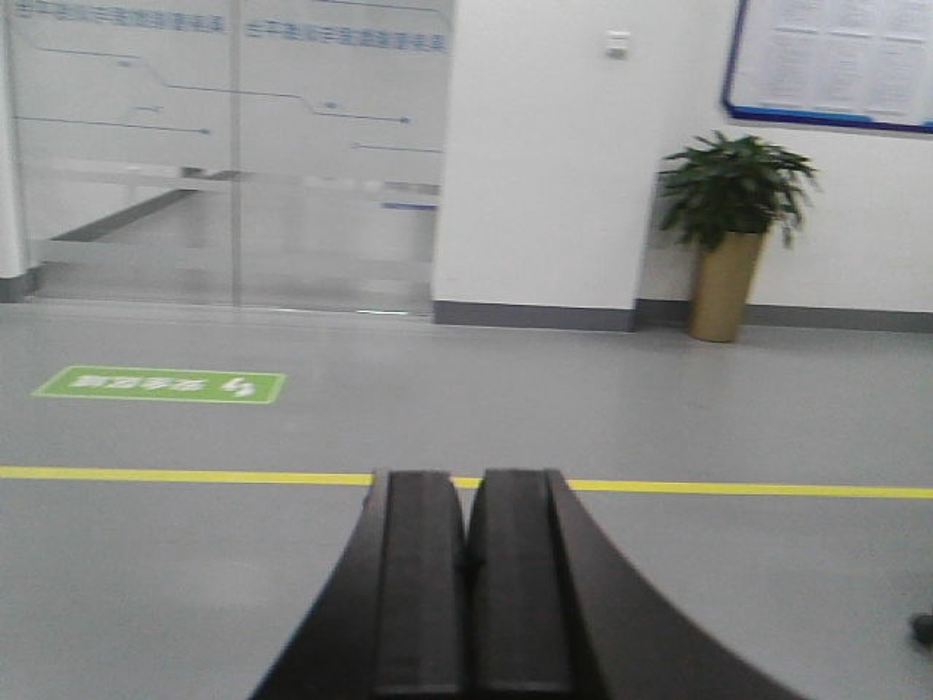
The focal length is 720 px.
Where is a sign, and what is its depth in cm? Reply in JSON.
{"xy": [162, 385], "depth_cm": 243.4}
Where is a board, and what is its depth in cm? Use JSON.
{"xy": [831, 64], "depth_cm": 333.2}
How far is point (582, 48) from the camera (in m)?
3.030
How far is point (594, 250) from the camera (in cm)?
328.1
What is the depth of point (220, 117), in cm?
304.9
